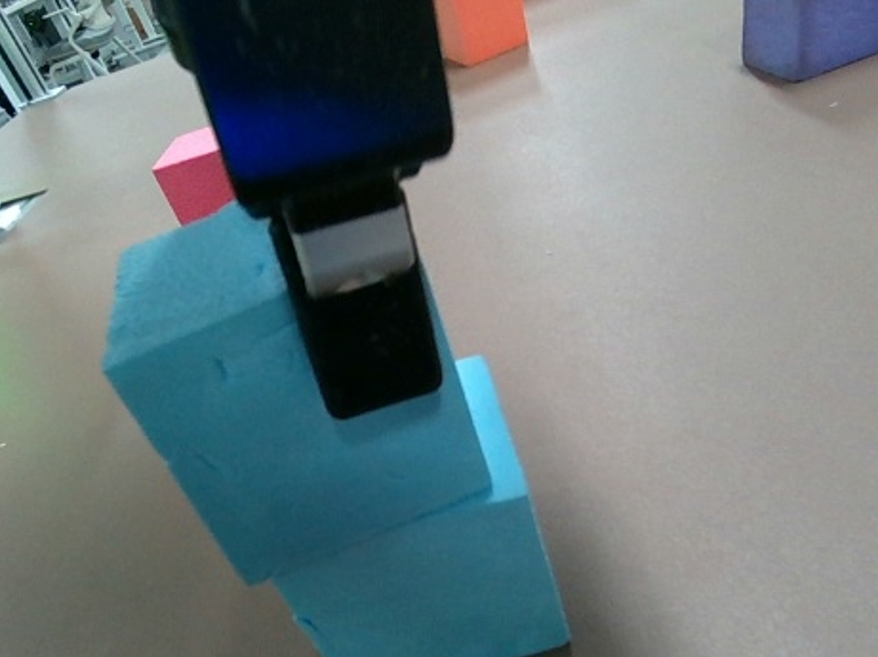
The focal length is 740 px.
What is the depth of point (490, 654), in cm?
19.6
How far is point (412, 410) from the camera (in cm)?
14.4
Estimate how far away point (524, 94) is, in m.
0.540
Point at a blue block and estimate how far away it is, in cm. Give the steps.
Pixel: (290, 484)
Endpoints: (217, 215), (354, 542)
Size in pixels = sqrt((354 - 217)^2 + (542 - 215)^2) = 355 px
True size: about 7.7 cm
Depth = focal length * true size / size in pixels = 740 * 7.7 / 355 = 16.1 cm
